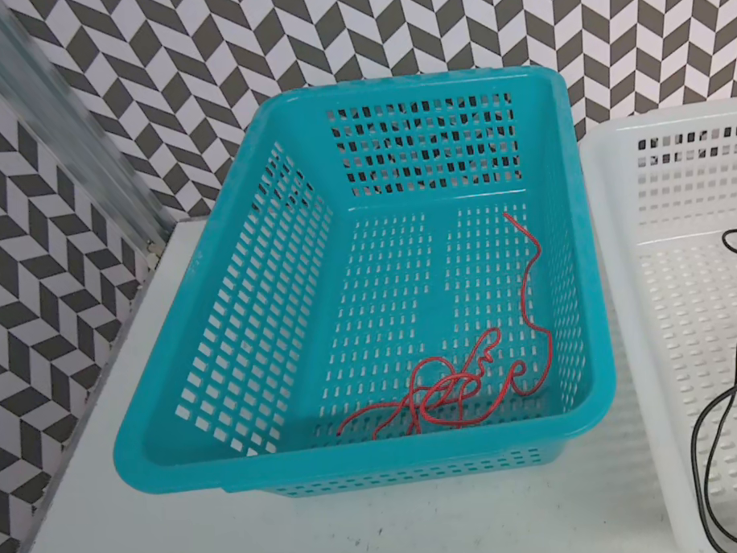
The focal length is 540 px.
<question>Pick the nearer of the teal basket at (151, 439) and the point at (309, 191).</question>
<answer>The teal basket at (151, 439) is the nearer one.</answer>
